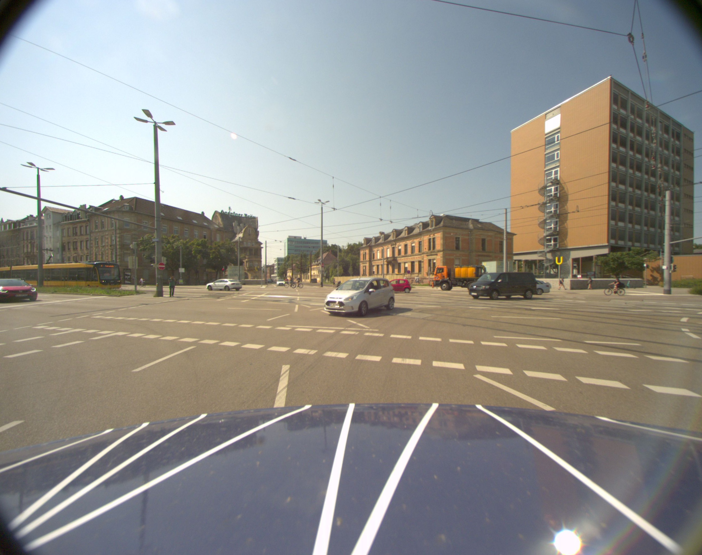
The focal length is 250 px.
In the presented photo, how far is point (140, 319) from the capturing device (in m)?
10.3

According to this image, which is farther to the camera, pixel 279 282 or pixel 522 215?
pixel 522 215

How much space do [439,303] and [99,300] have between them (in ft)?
78.9

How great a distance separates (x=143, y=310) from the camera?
13034 mm

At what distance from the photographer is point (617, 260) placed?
43.4 m

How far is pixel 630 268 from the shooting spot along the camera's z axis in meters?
43.4

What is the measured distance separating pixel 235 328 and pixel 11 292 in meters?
19.5

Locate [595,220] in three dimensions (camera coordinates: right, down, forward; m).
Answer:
(46.39, -11.26, 47.02)

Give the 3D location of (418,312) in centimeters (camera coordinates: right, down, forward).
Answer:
(311, 152, 1163)

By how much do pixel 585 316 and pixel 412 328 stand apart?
27.1ft

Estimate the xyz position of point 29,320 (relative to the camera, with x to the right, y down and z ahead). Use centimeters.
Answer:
(-1363, 171, 1040)

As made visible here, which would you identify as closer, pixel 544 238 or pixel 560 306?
pixel 560 306

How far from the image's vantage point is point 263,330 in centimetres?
789

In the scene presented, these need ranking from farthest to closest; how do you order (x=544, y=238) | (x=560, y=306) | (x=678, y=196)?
(x=678, y=196) → (x=544, y=238) → (x=560, y=306)

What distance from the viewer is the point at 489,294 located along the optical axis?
1694 centimetres

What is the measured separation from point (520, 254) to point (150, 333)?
233 ft

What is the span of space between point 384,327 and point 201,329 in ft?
20.0

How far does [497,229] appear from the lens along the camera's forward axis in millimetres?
51689

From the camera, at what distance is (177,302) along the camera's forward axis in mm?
15960

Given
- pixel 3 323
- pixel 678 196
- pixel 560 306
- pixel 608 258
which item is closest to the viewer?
pixel 3 323

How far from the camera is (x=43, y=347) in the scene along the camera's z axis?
252 inches

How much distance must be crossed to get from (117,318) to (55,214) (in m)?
79.9

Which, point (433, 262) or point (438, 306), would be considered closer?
point (438, 306)
